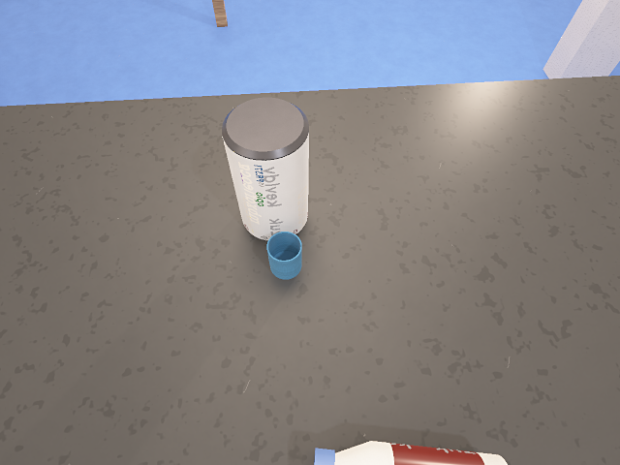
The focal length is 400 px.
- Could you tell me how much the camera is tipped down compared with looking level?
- 58°
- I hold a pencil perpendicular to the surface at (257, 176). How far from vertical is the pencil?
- 90°
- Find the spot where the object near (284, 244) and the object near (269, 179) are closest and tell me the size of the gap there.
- 0.9 cm
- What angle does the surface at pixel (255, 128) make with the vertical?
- 90°
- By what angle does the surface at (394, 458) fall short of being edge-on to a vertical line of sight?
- 56°
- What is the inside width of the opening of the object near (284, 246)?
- 2.8 cm
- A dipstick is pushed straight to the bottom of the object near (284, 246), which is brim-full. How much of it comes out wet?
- 3.2 cm
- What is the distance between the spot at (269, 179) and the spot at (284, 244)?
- 8.2 cm
